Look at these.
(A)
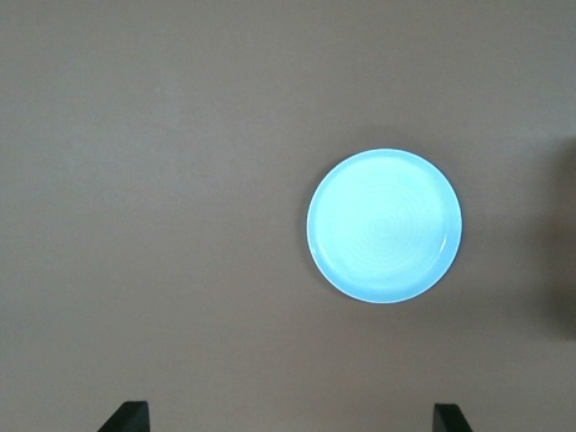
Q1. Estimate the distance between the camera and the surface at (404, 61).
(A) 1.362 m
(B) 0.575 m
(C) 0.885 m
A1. (B)

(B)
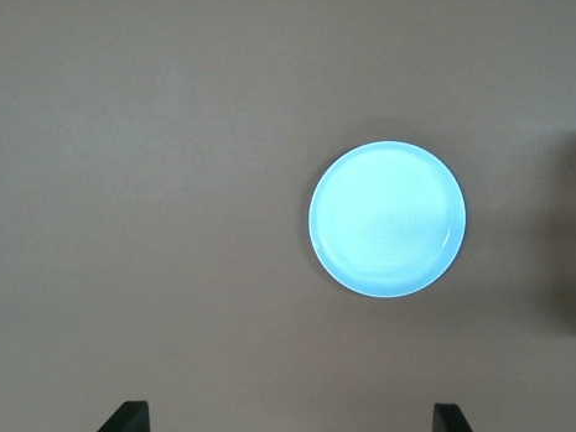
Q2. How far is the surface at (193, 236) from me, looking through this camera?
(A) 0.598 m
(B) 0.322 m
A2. (A)

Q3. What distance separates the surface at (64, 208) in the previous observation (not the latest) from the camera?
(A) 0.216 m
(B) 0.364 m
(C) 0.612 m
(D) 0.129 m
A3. (C)

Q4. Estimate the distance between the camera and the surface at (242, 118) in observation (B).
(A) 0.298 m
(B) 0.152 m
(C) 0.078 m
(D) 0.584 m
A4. (D)

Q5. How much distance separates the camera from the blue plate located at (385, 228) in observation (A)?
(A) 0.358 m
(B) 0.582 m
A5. (B)

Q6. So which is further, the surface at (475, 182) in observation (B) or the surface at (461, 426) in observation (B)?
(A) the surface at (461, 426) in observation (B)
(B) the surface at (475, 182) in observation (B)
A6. (B)

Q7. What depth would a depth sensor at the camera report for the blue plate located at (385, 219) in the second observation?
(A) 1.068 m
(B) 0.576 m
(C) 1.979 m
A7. (B)

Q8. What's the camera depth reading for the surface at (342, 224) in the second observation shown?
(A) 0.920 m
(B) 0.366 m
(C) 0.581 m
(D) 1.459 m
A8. (C)

